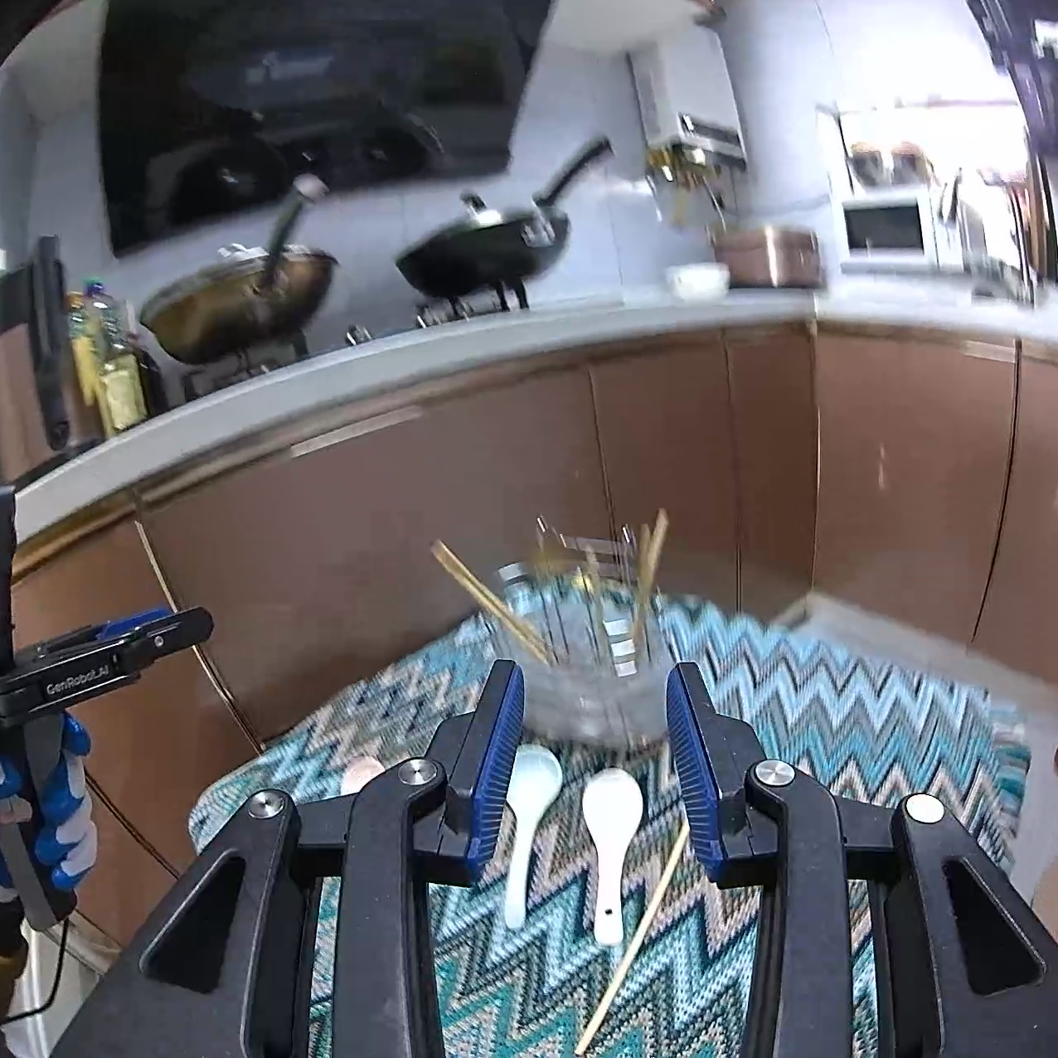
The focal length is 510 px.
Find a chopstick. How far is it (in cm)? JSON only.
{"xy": [525, 633], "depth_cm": 39.3}
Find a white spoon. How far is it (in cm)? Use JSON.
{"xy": [613, 798], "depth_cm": 34.0}
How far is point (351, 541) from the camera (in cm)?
50.5
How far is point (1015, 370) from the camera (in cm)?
62.6
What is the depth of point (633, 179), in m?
1.195
